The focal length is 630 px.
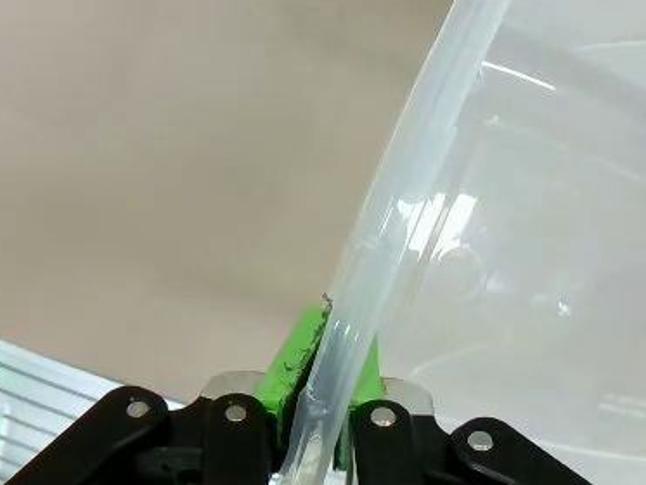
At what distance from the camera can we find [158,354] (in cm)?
40.0

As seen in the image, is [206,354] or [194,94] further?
[206,354]

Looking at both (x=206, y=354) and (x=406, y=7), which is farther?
(x=206, y=354)

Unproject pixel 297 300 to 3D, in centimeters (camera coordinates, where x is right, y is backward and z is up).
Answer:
(-1.6, -39.5, -3.7)

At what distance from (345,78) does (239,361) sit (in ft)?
0.632

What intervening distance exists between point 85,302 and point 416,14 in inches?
10.67

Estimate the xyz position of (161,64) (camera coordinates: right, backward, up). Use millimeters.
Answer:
(-92, -340, 101)

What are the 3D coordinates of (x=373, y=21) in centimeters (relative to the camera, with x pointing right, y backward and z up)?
(3.0, -34.4, 12.6)

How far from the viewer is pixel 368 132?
1.197 feet

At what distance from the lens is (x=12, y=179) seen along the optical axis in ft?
1.155

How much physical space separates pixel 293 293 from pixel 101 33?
19.6 centimetres

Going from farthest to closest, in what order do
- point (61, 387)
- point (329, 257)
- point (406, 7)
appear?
point (61, 387) → point (329, 257) → point (406, 7)

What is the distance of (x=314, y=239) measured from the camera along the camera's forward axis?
383 mm

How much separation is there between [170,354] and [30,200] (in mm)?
134

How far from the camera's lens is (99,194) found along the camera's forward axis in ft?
1.184

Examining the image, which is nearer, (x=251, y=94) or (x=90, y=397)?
(x=251, y=94)

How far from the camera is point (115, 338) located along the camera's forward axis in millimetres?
393

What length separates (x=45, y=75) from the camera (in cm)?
33.4

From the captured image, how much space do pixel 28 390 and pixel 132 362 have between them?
0.759ft

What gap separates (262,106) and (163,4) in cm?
8.2

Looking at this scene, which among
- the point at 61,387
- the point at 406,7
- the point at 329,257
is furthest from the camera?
the point at 61,387

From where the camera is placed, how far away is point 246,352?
0.405 meters

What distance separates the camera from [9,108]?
0.338m
